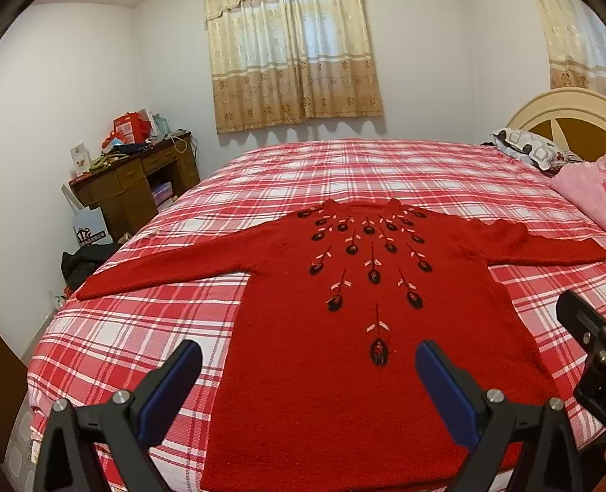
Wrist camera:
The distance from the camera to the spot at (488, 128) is 1.59 metres.
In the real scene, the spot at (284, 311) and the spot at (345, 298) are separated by 0.08 metres, point to point.
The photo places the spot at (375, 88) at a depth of 1.76 metres.
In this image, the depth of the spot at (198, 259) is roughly 0.42 metres.
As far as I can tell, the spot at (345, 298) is 0.30 metres from the camera.
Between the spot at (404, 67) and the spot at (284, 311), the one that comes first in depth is the spot at (284, 311).
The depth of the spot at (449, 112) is 1.77 metres.
